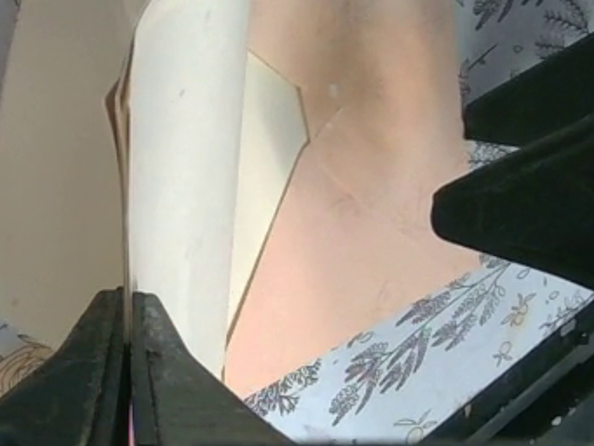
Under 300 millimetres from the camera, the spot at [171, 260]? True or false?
True

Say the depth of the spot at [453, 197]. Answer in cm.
18.7 centimetres

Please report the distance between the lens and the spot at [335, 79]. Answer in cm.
23.3 centimetres

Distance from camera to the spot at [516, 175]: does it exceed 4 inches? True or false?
True

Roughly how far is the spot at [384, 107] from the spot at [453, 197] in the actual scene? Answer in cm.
6.9 centimetres

